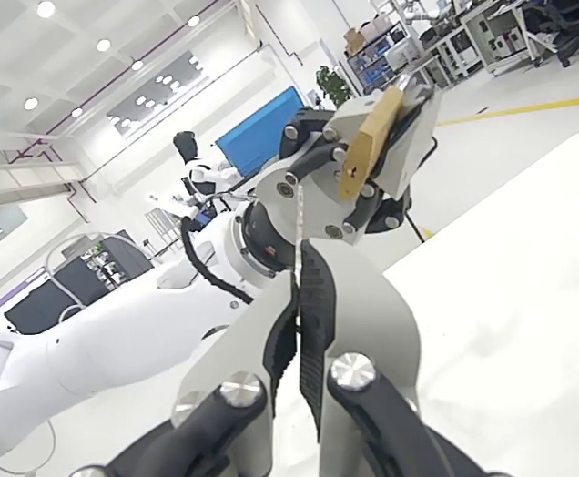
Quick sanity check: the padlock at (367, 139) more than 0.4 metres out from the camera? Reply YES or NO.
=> NO
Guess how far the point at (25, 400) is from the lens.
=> The point at (25, 400) has a depth from the camera of 39.6 centimetres.
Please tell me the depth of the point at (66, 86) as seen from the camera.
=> Seen from the camera, the point at (66, 86) lies at a depth of 594.3 centimetres.
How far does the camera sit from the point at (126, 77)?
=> The range from the camera to the point at (126, 77) is 627.0 centimetres.
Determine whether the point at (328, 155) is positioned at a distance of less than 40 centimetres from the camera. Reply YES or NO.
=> YES
